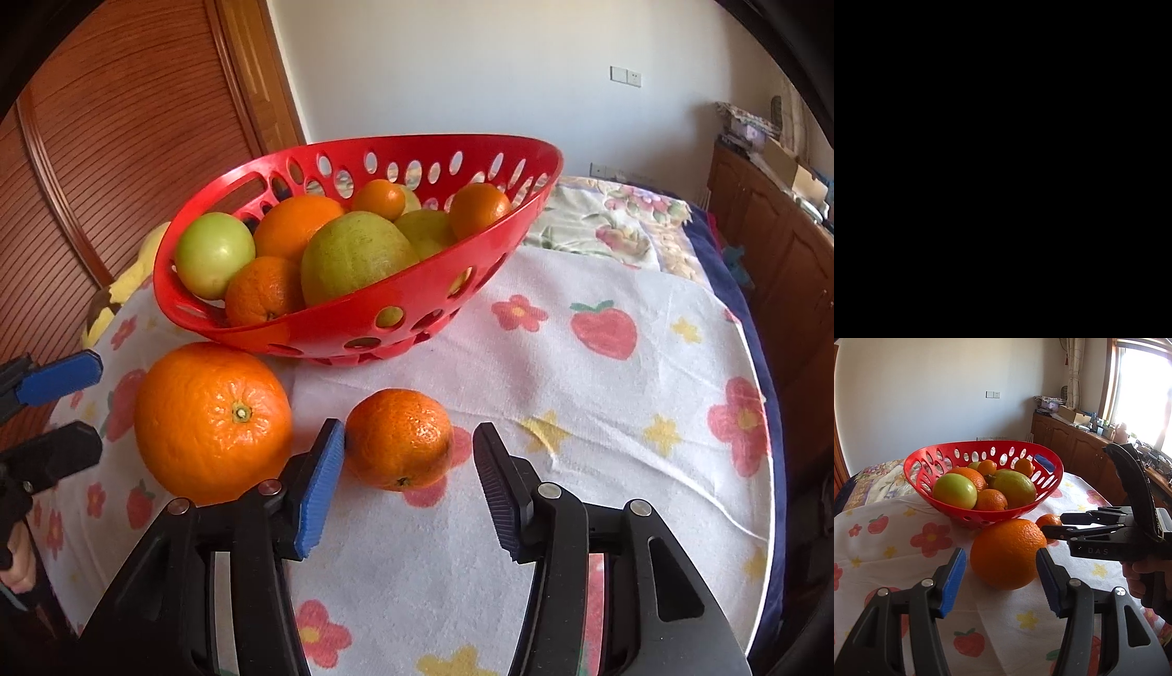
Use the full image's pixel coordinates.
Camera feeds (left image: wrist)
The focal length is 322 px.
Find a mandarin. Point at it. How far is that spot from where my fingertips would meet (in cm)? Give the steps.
Where the fingertips would meet: at (411, 432), depth ~ 12.9 cm
Mandarin: at (400, 440), depth ~ 10.9 cm
Ahead = object depth - fingertip depth = 10.9 - 12.9 = -2.0 cm
Right of the fingertips ~ -0.4 cm
Down from the fingertips ~ -0.3 cm
Distance = sqrt(ahead**2 + right**2 + down**2) = sqrt((-2.0)**2 + (-0.4)**2 + (-0.3)**2) = 2.1 cm
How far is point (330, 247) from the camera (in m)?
0.13
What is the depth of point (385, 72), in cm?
131.4
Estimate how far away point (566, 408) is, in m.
0.15
